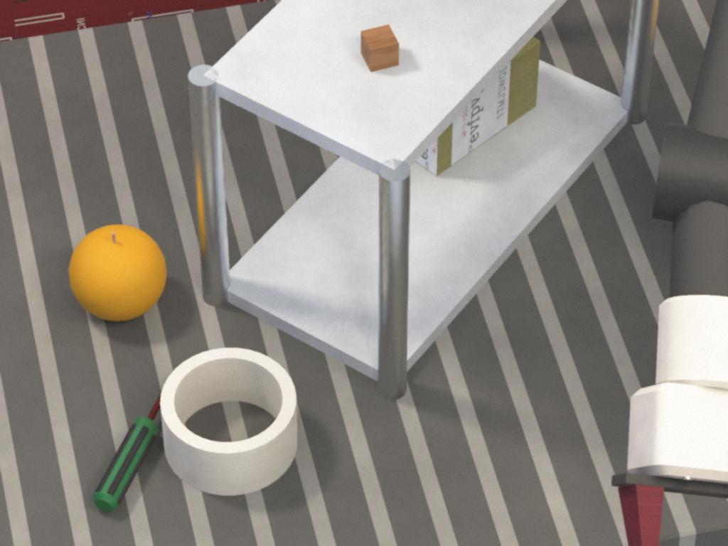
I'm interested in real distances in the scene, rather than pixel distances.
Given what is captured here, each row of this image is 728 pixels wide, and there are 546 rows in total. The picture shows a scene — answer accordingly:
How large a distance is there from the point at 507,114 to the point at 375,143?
0.321 metres

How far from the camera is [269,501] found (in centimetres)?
189.8

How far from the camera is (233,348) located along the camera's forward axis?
1929 millimetres

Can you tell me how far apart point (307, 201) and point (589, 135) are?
9.04 inches

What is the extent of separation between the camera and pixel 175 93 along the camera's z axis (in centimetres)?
216.9

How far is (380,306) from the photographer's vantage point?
6.200 ft

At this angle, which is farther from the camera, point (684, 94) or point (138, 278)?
point (684, 94)

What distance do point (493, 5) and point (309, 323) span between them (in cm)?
27.4

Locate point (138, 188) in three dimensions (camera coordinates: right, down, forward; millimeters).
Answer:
(-174, -65, 2099)

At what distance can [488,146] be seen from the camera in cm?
211.1

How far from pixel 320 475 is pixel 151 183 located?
1.028 feet

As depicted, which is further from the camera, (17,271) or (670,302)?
(17,271)

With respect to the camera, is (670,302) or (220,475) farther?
(220,475)

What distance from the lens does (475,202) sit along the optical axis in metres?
2.072

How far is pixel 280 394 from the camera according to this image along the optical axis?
75.30 inches

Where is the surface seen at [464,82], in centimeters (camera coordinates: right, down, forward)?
(6.8, -13.0, 185.1)

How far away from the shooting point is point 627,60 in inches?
82.73

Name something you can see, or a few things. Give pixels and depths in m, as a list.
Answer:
- cube (379, 47): 1.844 m
